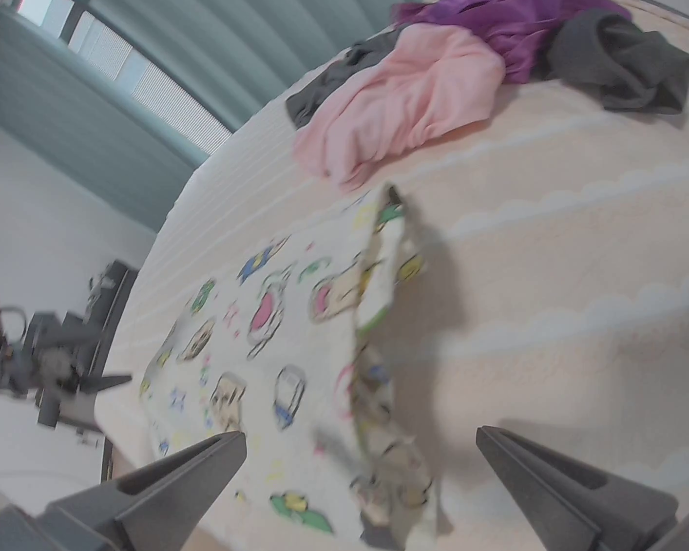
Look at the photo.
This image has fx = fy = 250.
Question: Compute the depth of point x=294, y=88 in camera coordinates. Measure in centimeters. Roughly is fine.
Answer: 91 cm

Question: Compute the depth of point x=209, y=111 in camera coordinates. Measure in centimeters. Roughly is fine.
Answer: 148 cm

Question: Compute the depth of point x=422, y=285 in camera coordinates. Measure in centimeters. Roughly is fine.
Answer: 15 cm

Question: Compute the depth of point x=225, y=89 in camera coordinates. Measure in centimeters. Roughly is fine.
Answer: 131 cm

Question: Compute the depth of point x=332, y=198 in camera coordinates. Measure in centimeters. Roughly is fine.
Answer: 26 cm

